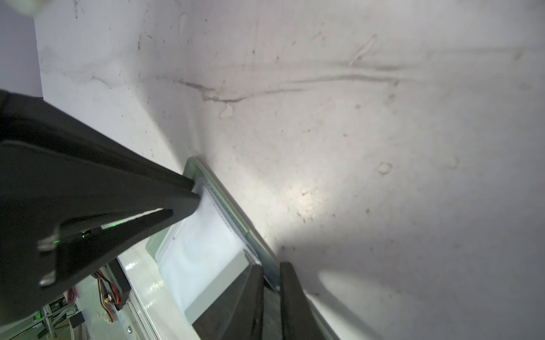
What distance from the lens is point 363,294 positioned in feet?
0.254

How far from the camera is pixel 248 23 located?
0.273 ft

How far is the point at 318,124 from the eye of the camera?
74 mm

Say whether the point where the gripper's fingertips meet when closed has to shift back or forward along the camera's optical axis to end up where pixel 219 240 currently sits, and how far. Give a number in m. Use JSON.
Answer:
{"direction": "forward", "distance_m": 0.023}

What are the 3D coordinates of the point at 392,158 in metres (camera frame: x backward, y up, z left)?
(-0.063, 0.002, -0.041)

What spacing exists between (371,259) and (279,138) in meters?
0.058

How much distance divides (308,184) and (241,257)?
60 millimetres

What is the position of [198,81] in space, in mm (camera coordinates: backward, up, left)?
(-108, 44, 39)

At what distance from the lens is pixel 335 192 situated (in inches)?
2.97

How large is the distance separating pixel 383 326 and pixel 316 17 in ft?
0.367

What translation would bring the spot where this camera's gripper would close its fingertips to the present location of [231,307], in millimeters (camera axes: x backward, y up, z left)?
(-30, -37, 25)

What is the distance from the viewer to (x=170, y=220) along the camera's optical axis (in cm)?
11.0

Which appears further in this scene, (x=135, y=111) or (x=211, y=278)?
(x=135, y=111)

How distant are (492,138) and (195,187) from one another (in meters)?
0.129

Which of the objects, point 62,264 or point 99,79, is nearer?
point 62,264

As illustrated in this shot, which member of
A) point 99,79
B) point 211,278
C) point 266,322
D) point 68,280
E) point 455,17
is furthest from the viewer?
point 99,79

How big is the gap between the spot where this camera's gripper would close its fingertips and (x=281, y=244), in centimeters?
1.5

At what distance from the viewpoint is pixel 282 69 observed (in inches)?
3.09

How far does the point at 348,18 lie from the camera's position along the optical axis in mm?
63

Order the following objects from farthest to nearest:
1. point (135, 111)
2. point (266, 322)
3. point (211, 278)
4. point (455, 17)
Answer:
1. point (135, 111)
2. point (211, 278)
3. point (266, 322)
4. point (455, 17)

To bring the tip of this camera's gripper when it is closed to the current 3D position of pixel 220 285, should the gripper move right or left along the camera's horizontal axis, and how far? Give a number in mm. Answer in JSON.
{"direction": "left", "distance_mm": 32}

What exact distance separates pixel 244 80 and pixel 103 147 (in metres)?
0.061

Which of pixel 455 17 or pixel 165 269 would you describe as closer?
pixel 455 17

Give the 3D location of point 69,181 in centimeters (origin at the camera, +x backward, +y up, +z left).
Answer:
(-6.1, -0.5, 6.4)

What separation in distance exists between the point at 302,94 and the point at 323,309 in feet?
0.300

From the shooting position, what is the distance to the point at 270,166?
91mm

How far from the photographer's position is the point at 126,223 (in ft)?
0.323
